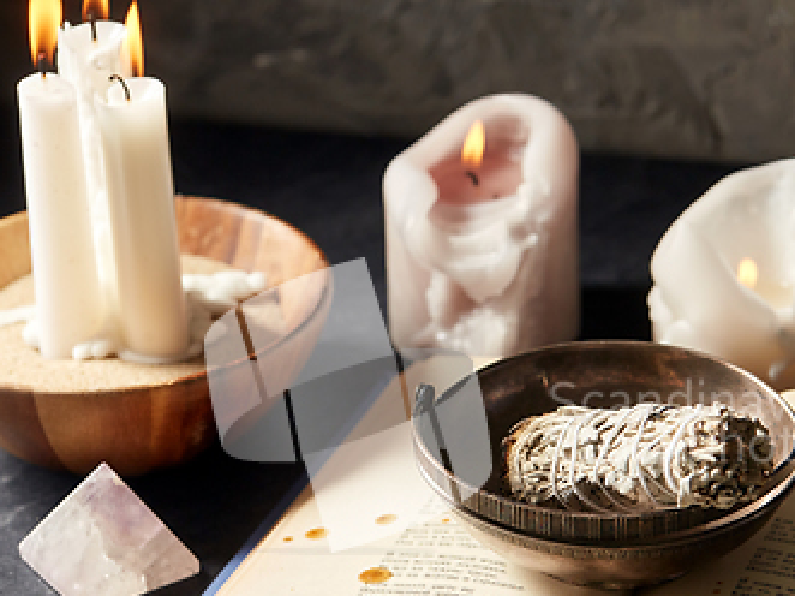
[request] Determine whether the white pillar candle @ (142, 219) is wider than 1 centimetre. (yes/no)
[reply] yes
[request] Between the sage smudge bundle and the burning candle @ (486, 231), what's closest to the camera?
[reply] the sage smudge bundle
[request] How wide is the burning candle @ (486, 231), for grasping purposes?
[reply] roughly 8.7 centimetres
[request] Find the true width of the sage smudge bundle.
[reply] roughly 3.7 centimetres
